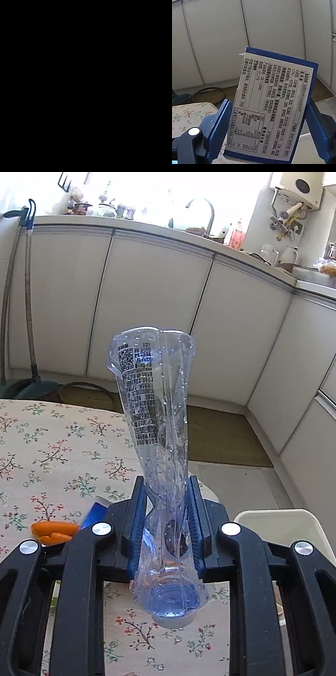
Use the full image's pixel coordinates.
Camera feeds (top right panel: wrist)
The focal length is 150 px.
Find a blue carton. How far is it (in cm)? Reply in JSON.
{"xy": [273, 111], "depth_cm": 10.7}
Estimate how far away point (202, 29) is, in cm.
91.7
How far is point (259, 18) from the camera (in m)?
0.96
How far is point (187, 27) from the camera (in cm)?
89.0
